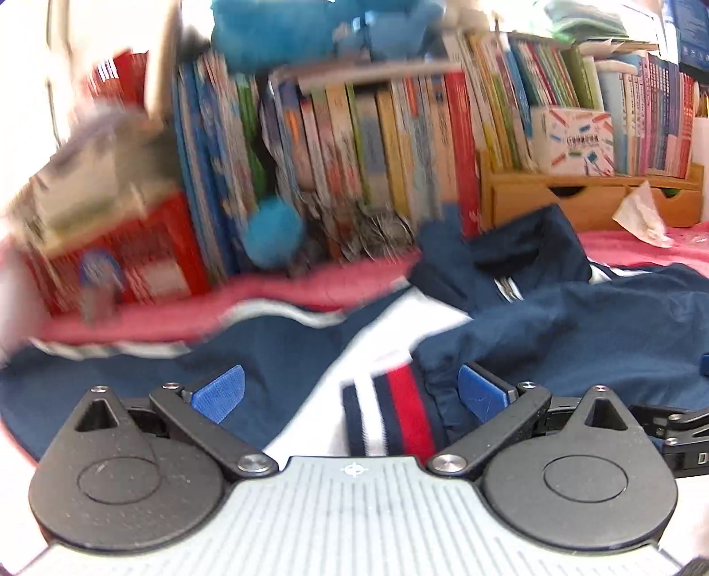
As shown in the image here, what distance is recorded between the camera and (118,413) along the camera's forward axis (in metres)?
0.066

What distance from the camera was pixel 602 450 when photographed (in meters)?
0.051

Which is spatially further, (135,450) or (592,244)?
(592,244)

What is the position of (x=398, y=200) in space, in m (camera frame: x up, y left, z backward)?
(0.112, -0.058, -0.423)

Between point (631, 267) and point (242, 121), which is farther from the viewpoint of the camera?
point (242, 121)

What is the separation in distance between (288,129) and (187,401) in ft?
1.177

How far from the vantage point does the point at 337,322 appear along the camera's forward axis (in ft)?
0.878

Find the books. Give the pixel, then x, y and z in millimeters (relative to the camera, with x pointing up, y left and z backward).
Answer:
[337,146], at (171, 20, -383)

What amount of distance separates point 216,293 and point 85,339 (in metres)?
0.212

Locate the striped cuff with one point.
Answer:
(390,412)

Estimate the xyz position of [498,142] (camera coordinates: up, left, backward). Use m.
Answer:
(0.205, -0.207, -0.408)

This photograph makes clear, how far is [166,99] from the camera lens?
304 millimetres

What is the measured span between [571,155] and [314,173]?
0.347 metres

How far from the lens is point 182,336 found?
319mm

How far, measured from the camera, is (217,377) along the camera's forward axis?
110mm

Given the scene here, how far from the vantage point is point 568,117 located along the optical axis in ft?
1.076

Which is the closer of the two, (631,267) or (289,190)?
(631,267)

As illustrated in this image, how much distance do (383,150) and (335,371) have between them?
0.297 metres

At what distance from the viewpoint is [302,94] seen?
13.81 inches
